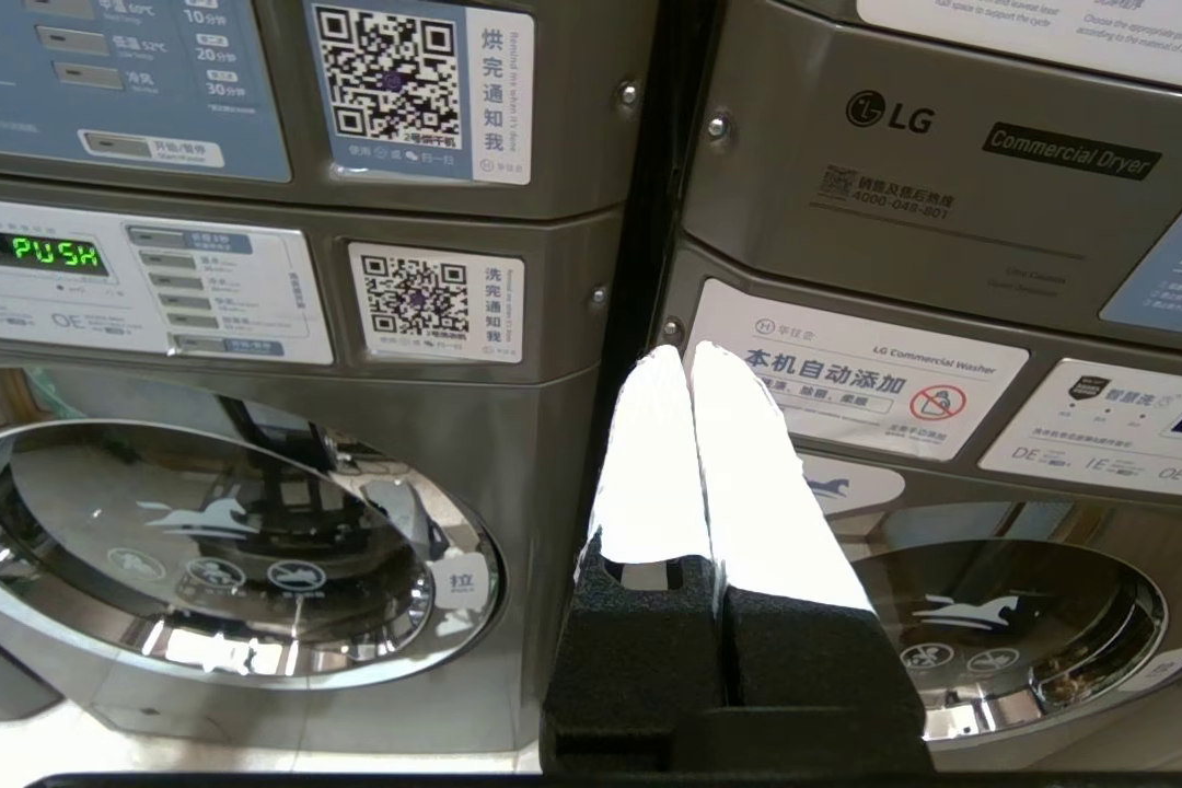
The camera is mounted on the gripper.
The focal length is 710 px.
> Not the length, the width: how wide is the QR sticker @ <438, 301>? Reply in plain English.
The QR sticker @ <438, 301> measures 10.2 cm across.
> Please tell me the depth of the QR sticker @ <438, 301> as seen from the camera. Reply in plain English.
Seen from the camera, the QR sticker @ <438, 301> lies at a depth of 44.0 cm.
